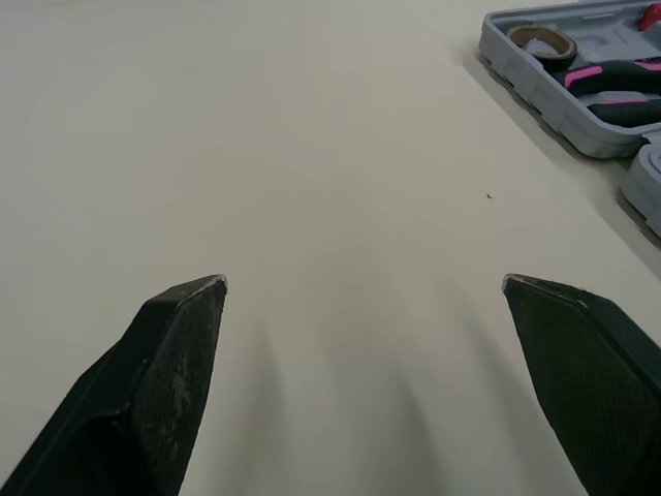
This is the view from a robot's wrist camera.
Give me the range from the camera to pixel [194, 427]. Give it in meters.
Maybe 0.077 meters.
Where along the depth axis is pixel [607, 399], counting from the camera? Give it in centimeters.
Somewhere near 6.5 centimeters.
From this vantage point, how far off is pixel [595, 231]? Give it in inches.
Estimated at 6.6 inches.
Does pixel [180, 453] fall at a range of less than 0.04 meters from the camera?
no
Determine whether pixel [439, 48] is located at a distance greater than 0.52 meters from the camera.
no
